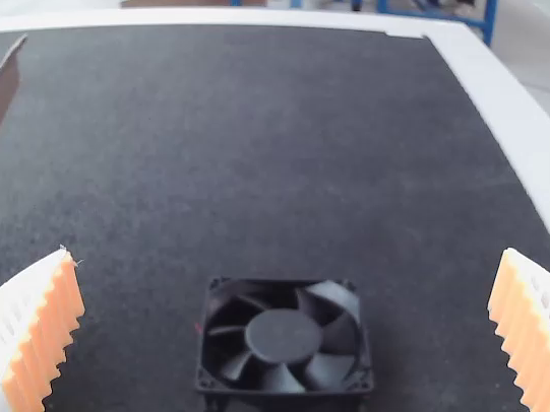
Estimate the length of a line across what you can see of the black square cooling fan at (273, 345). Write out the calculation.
Real size ≈ 9.3 cm
Endpoints: (200, 345), (368, 345)
Apparent size = 368 - 200 = 168 px
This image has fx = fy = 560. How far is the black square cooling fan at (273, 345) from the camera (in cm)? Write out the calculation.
Distance = focal length · real size / apparent size = 560 · 9.3 / 168 = 31.0 cm
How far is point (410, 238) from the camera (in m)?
0.438
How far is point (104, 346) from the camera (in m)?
0.326
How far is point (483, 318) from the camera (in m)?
0.359
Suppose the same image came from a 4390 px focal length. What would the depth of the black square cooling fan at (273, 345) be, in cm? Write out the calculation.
Distance = focal length · real size / apparent size = 4390 · 9.3 / 168 = 243.0 cm
